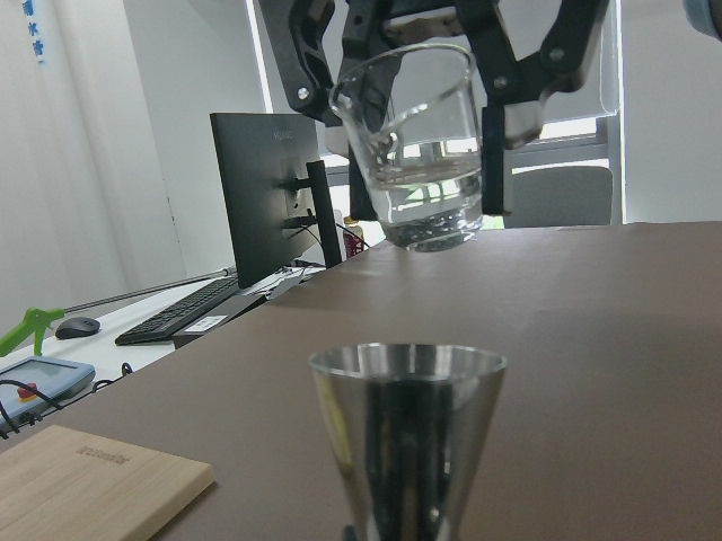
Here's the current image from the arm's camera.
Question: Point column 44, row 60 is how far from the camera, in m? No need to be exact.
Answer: 2.23 m, roughly.

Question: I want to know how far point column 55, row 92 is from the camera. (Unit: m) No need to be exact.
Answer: 2.29 m, roughly.

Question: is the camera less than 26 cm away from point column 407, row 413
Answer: Yes.

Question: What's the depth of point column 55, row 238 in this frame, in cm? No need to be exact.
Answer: I'd estimate 260 cm.

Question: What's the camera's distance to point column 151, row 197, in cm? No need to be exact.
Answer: Looks like 239 cm.

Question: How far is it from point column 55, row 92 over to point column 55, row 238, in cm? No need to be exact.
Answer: It comes to 71 cm.

